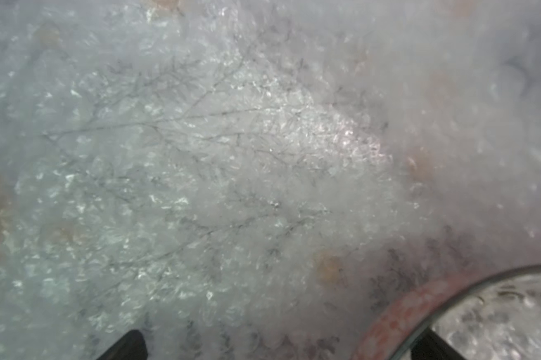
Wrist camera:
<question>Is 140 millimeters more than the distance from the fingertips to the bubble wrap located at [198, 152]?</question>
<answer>yes</answer>
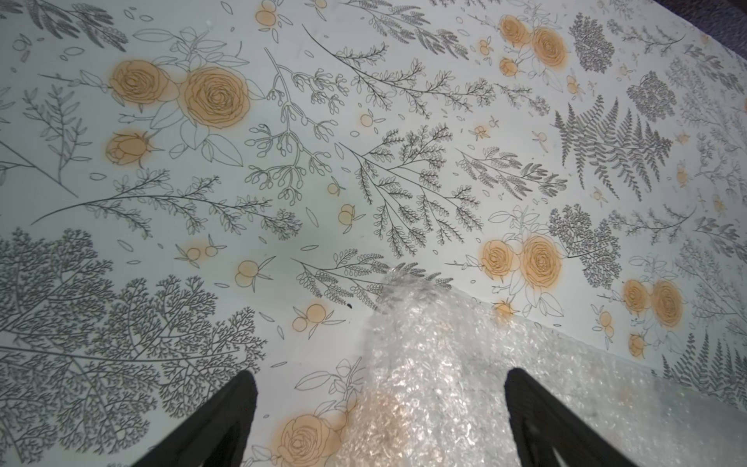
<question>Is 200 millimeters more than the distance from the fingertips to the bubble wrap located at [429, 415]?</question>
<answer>yes</answer>
